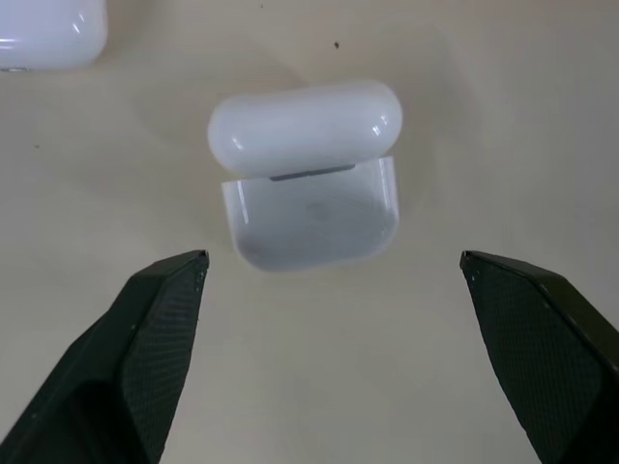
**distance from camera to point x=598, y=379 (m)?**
The depth is 0.058 meters.

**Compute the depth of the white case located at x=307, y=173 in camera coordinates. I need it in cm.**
10.4 centimeters or so.

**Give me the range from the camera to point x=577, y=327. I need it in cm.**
The camera is 6.3 centimeters from point x=577, y=327.

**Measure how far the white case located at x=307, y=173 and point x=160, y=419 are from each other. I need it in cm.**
Estimated: 6.7 centimeters.

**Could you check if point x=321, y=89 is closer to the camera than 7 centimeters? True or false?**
False

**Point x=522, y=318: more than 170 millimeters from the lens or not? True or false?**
False

